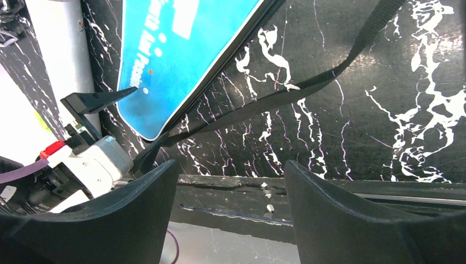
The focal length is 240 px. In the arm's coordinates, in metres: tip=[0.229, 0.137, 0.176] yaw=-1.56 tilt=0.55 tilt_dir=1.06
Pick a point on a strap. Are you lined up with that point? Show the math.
Strap: pixel (280, 98)
Where the gripper would land: (300, 80)
Offset right in the image ≈ -0.020 m
Offset up in the image ≈ -0.028 m
Image right, in the arm's axes = (cos(yaw), sin(yaw)) = (cos(-1.56), sin(-1.56)) = (0.011, -1.000)
Image up, in the arm's axes = (-sin(yaw), cos(yaw)) = (1.000, 0.011)
Move = offset right × image right + offset up × image up = -0.020 × (0.011, -1.000) + (-0.028) × (1.000, 0.011) = (-0.028, 0.020) m
Goal = tip + move = (0.229, 0.137) + (-0.028, 0.020) = (0.201, 0.157) m
Length of the move = √((-0.028)² + 0.020²) = 0.034 m
Lined up (within 0.02 m)? 0.034 ≥ 0.02, so no
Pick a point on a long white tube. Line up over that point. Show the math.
Long white tube: pixel (55, 15)
Where the gripper would land: (300, 80)
Offset right in the image ≈ -0.336 m
Offset up in the image ≈ 0.053 m
Image right, in the arm's axes = (cos(yaw), sin(yaw)) = (cos(-1.56), sin(-1.56)) = (0.011, -1.000)
Image up, in the arm's axes = (-sin(yaw), cos(yaw)) = (1.000, 0.011)
Move = offset right × image right + offset up × image up = -0.336 × (0.011, -1.000) + 0.053 × (1.000, 0.011) = (0.049, 0.337) m
Goal = tip + move = (0.229, 0.137) + (0.049, 0.337) = (0.278, 0.474) m
Length of the move = √(0.049² + 0.337²) = 0.341 m
Already lined up (within 0.02 m)? 0.341 ≥ 0.02, so no
